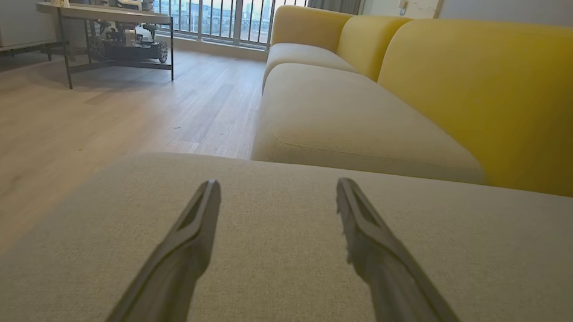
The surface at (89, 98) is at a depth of 162.9 cm.
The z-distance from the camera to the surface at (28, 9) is 187.4 cm.
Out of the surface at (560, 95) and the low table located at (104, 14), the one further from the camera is the low table located at (104, 14).
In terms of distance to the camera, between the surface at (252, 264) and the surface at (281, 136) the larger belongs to the surface at (281, 136).
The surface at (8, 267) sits 25.4 cm from the camera.
